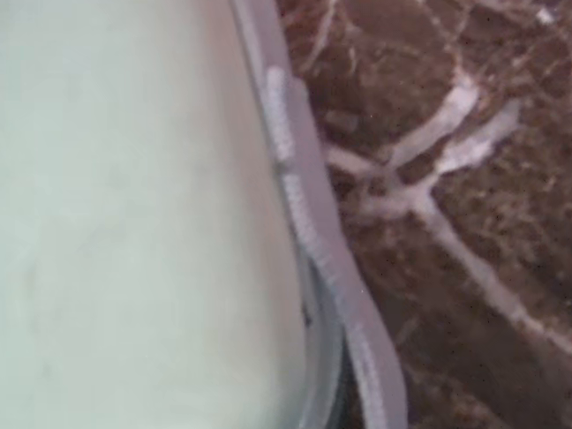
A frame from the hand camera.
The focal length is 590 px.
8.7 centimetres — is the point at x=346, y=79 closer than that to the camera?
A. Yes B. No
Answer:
B
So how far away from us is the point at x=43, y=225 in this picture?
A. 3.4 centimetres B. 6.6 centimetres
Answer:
B
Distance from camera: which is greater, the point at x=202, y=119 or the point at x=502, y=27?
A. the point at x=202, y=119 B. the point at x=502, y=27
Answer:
B
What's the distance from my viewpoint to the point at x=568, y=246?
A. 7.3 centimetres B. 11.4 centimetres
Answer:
B
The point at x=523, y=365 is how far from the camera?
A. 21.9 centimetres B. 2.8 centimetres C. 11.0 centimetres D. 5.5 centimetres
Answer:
C
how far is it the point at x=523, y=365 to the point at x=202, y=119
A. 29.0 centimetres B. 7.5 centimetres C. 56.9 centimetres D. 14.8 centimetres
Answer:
B
